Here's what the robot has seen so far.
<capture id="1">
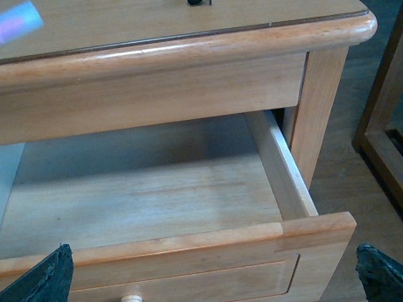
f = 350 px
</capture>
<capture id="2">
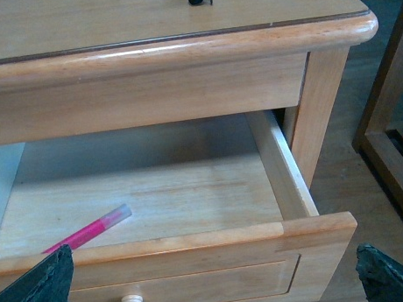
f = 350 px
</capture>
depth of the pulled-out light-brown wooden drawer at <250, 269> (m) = 0.288
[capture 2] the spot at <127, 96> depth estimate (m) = 0.320
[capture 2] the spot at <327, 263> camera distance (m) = 0.297
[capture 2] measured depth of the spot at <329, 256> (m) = 0.288
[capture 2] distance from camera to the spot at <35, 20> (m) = 0.333
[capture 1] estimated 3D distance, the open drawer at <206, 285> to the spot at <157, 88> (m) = 0.181
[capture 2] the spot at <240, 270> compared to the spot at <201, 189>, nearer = spot at <240, 270>
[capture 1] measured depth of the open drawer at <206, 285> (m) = 0.298
